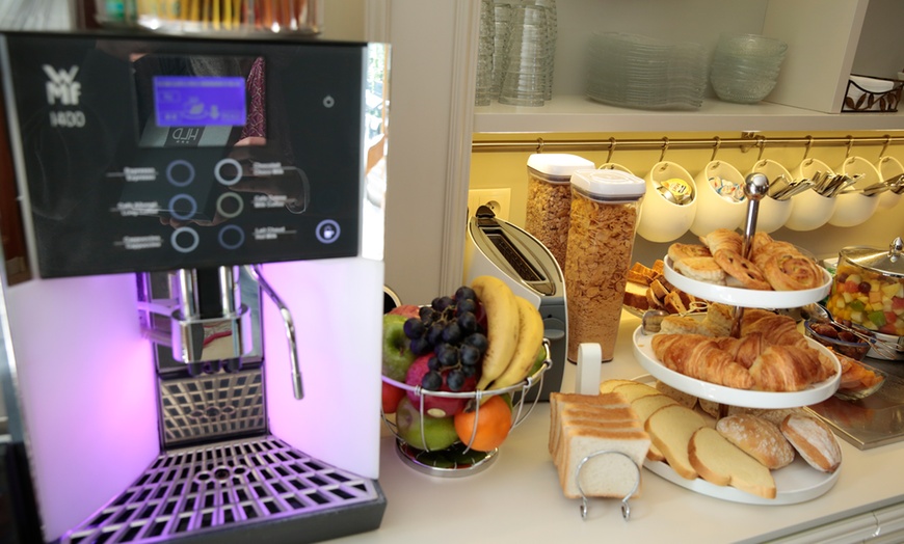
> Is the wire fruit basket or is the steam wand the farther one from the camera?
wire fruit basket
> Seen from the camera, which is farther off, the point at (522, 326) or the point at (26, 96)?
point at (522, 326)
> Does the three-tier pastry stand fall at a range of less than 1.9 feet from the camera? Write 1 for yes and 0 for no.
0
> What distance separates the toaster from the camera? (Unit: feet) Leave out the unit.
5.1
